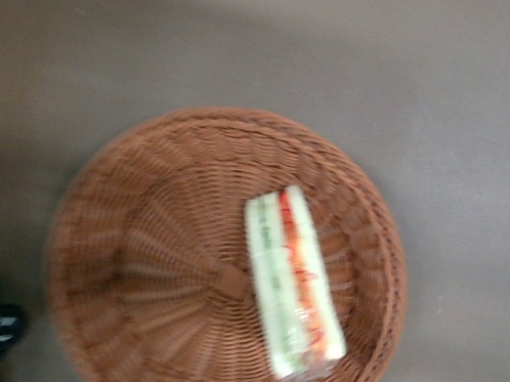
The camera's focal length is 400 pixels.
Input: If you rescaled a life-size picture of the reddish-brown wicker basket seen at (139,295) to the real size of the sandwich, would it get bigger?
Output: no
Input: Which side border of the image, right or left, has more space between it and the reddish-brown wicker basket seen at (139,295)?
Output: right
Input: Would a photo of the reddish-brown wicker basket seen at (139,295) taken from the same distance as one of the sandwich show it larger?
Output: yes
